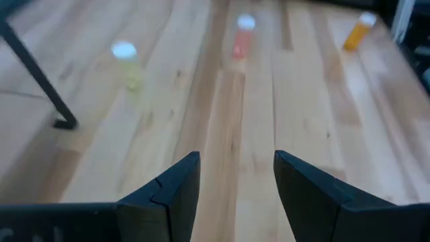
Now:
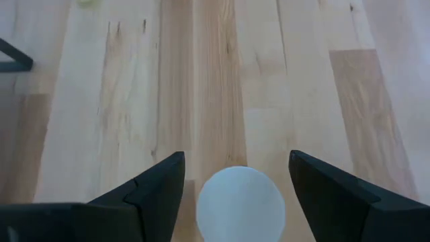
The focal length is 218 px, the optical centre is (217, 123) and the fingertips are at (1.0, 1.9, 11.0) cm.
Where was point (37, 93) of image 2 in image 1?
[72, 149]
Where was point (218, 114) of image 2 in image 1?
[216, 198]
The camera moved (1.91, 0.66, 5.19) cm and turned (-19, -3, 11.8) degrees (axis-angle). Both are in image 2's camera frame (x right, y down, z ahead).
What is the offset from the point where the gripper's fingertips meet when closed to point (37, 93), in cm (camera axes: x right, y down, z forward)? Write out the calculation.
Match in image 1: (72, 149)
Lens distortion: small
Without the rotation = (72, 149) rotated by (19, 3, -11.8) degrees = (89, 104)
Parallax in x = 89 - 37 = 52 px
Pixels from centre = 89 - 217 = -128 px
Depth = (focal length · move right - pixels from centre · move ahead) / parallax = (218 · 1.91 - (-128) · 5.19) / 52 = (416.38 - (-664.32)) / 52 = 1080.7 / 52 = 20.8 cm
Right of the camera = (x - centre x) · depth / focal length = (37 - 217) · 20.8 / 218 = -17.2 cm
Down from the camera = (y - centre y) · depth / focal length = (93 - 123) · 20.8 / 218 = -2.9 cm
Offset = (right, down, depth) - fingertips = (-17.2, -2.9, 20.8) - (1.0, 1.9, 11.0) = (-18.2, -4.8, 9.8) cm
Between the fingers? no
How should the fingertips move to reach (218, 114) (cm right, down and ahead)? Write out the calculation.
Match in image 1: (216, 198)
Lens distortion: small
Without the rotation = (216, 198) rotated by (19, 3, -11.8) degrees = (235, 121)
Parallax in x = 235 - 218 = 17 px
Pixels from centre = 235 - 217 = 18 px
Depth = (focal length · move right - pixels from centre · move ahead) / parallax = (218 · 1.91 - 18 · 5.19) / 17 = (416.38 - 93.42) / 17 = 322.96 / 17 = 19.0 cm
Right of the camera = (x - centre x) · depth / focal length = (218 - 217) · 19.0 / 218 = 0.1 cm
Down from the camera = (y - centre y) · depth / focal length = (114 - 123) · 19.0 / 218 = -0.8 cm
Offset = (right, down, depth) - fingertips = (0.1, -0.8, 19.0) - (1.0, 1.9, 11.0) = (-0.9, -2.7, 8.0) cm
Between the fingers? no
